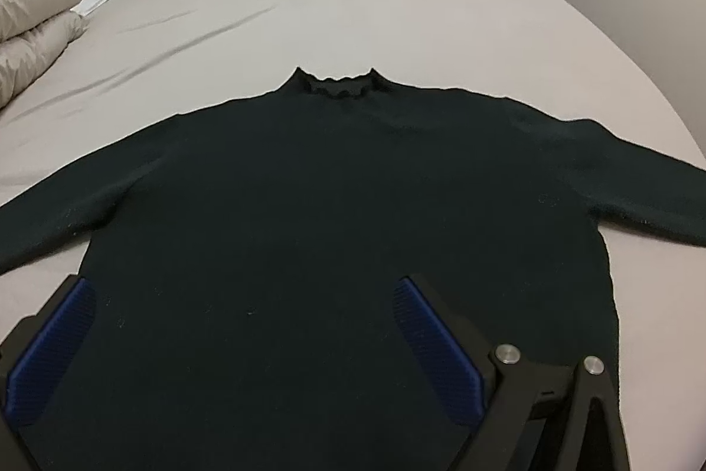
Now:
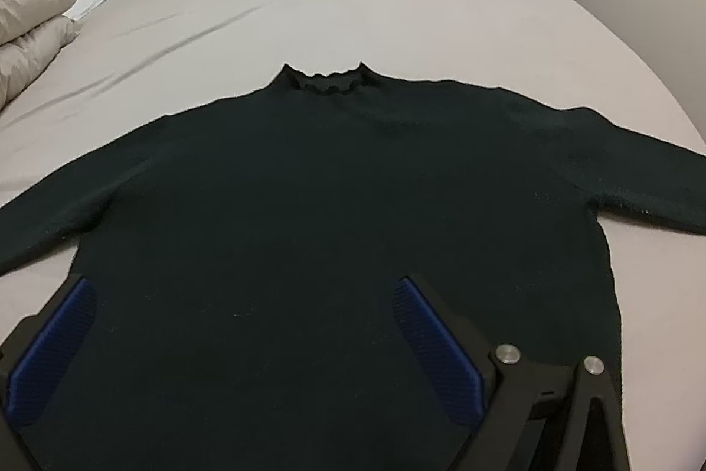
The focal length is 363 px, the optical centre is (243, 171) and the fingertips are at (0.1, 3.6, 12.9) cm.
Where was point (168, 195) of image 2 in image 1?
[181, 193]
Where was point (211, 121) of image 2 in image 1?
[222, 121]
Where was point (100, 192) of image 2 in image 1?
[111, 188]
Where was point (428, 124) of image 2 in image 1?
[437, 131]
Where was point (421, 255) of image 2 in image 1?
[428, 257]
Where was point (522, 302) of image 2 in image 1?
[523, 304]
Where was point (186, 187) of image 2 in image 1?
[199, 186]
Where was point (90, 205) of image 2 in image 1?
[101, 201]
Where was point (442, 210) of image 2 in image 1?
[449, 214]
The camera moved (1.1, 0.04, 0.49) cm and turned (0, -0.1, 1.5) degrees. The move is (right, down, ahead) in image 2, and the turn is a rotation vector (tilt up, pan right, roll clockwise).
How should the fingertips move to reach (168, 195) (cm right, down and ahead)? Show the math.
Match in image 1: (181, 193)
Lens distortion: small
Without the rotation = (181, 193) rotated by (0, 0.1, -1.5) degrees = (182, 195)
Disparity in x = 182 - 168 = 14 px
Pixels from centre = 182 - 243 = -61 px
Depth = (focal length × move right - pixels from centre × move ahead) / disparity = (363 × 1.1 - (-61) × 0.49) / 14 = (399.3 - (-29.89)) / 14 = 429.19 / 14 = 30.7 cm
Right of the camera = (x - centre x) × depth / focal length = (168 - 243) × 30.7 / 363 = -6.3 cm
Down from the camera = (y - centre y) × depth / focal length = (195 - 171) × 30.7 / 363 = 2.0 cm
From the fingertips = (right, down, depth) - fingertips = (-6.3, 2.0, 30.7) - (0.1, 3.6, 12.9) = (-6.4, -1.6, 17.8) cm
Between the fingers? no
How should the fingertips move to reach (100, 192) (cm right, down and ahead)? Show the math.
Match in image 1: (111, 188)
Lens distortion: too large to triangulate
Depth by eye ≈ 33.7 cm
Right of the camera ≈ -14.0 cm
Down from the camera ≈ 2.0 cm
From the fingertips = (right, down, depth) - fingertips = (-14.0, 2.0, 33.7) - (0.1, 3.6, 12.9) = (-14.1, -1.6, 20.8) cm
Between the fingers? no
